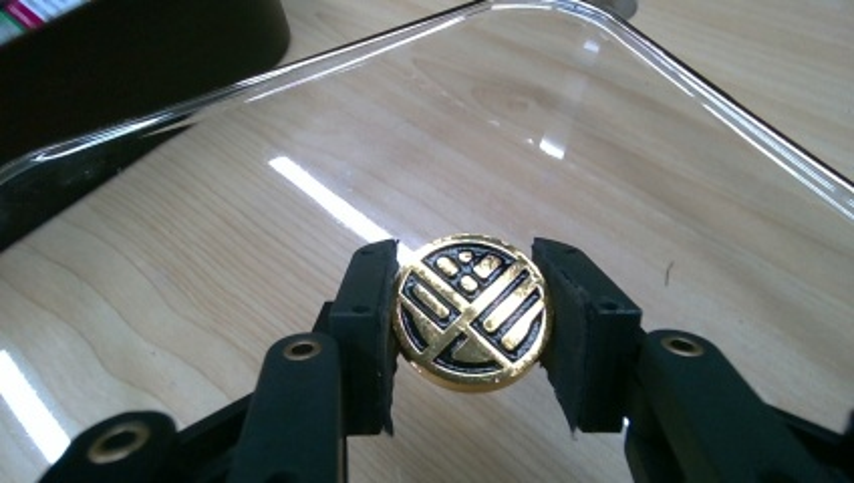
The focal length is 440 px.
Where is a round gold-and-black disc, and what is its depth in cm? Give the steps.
Position in the image: (472, 314)
Endpoints: (472, 236), (472, 389)
Size in the image = 389 − 236 = 153 px
Physical size ≈ 3.2 cm
Depth = focal length × physical size ÷ size in the image = 440 × 3.2 ÷ 153 = 9.2 cm
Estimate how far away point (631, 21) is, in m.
0.24
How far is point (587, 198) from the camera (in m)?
0.18
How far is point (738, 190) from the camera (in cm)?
17.5
